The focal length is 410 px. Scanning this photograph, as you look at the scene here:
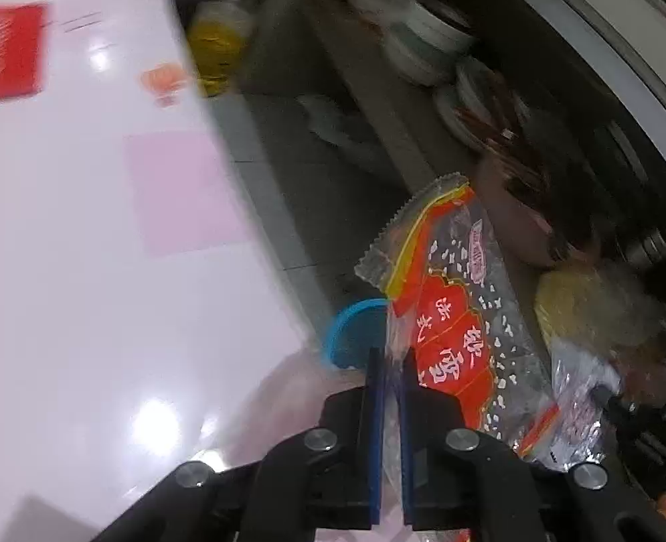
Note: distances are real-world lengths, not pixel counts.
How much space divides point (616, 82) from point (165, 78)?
45.7 cm

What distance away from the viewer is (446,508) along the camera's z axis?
0.063 metres

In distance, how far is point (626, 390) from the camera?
0.454 m

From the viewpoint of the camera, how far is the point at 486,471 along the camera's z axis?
6.5 cm

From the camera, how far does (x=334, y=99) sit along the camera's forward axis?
3.968 feet

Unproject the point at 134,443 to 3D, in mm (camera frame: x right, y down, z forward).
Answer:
(-94, 79, 164)

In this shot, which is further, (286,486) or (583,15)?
(583,15)

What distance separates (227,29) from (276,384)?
37.62 inches

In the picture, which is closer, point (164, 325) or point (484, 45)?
point (164, 325)

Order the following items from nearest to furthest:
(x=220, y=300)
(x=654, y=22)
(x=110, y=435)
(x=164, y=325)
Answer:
(x=110, y=435) → (x=164, y=325) → (x=220, y=300) → (x=654, y=22)

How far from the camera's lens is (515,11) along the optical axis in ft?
2.847

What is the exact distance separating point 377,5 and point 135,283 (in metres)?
0.851

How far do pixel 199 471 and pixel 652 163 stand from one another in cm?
85.1

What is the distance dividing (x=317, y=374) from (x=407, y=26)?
2.374 ft

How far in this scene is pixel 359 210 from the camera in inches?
41.68

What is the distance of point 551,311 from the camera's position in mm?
548

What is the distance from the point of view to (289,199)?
3.158ft

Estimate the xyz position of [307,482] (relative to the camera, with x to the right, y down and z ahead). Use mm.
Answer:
(-6, 38, 68)

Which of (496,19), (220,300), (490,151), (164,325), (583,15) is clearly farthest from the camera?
(496,19)

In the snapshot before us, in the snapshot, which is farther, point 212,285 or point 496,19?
point 496,19

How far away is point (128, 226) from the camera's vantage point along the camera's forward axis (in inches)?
8.54

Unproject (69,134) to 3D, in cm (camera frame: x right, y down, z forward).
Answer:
(-17.8, -8.6, 22.1)

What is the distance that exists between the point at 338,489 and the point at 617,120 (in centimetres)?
85.6
